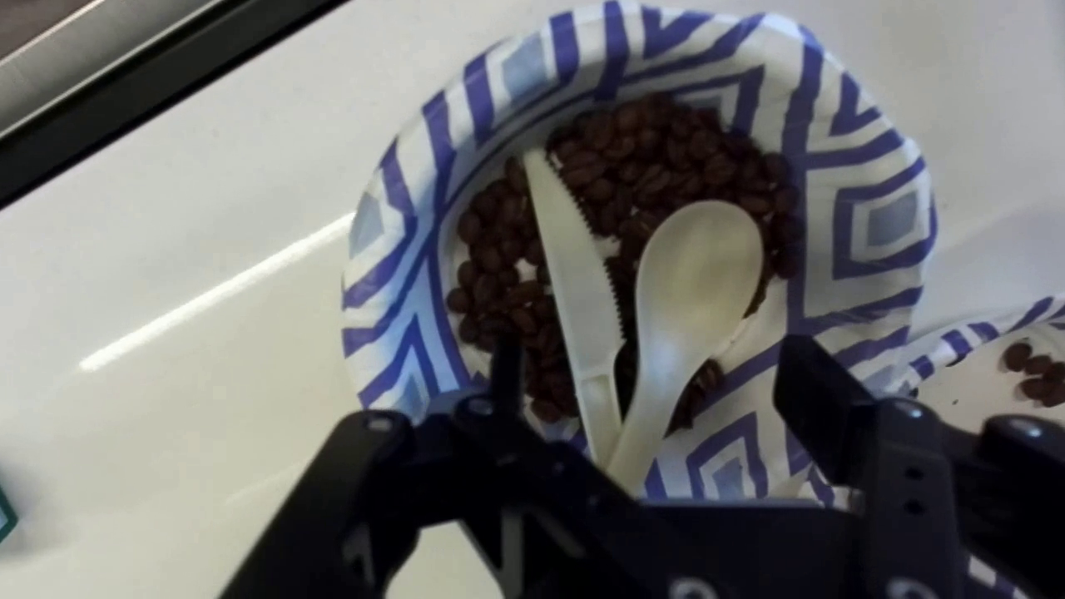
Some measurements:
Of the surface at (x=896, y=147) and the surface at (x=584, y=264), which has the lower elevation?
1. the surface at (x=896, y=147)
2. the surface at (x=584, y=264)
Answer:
2. the surface at (x=584, y=264)
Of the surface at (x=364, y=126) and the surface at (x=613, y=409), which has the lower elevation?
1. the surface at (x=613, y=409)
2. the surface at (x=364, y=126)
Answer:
2. the surface at (x=364, y=126)
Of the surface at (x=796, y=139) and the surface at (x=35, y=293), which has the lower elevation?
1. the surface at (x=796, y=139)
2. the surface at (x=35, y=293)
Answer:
2. the surface at (x=35, y=293)
